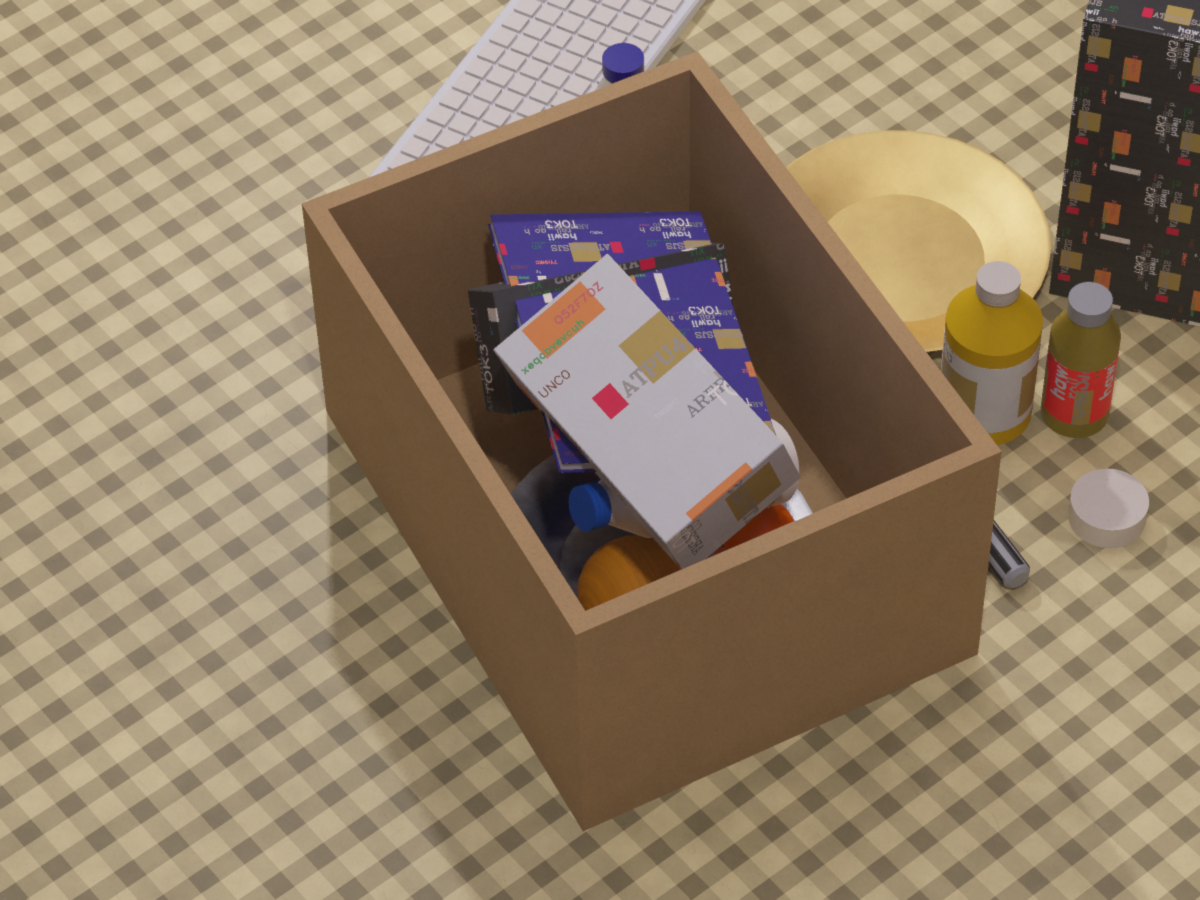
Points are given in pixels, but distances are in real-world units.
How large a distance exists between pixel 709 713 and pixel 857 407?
247 millimetres

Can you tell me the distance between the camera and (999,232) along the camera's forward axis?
8.658ft

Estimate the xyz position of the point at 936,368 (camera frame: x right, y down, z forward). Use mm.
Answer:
(215, -52, 2285)

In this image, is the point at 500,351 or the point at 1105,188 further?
the point at 1105,188

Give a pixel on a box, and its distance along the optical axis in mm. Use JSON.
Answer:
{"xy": [648, 413], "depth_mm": 2262}

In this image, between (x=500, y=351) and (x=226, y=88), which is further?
(x=226, y=88)

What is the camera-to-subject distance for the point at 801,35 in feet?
9.13

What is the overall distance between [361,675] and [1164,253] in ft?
2.12

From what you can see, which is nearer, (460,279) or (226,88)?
(460,279)

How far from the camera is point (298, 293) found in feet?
8.61

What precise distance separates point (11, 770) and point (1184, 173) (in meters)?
0.90

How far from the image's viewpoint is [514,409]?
238.0cm

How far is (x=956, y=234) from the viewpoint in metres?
2.65

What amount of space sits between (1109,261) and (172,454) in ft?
2.24

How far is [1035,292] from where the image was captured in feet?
8.47

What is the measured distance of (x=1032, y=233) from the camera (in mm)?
2624

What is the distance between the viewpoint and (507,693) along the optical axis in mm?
2377

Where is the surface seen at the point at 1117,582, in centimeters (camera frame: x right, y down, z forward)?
(35.4, 9.1, 245.0)
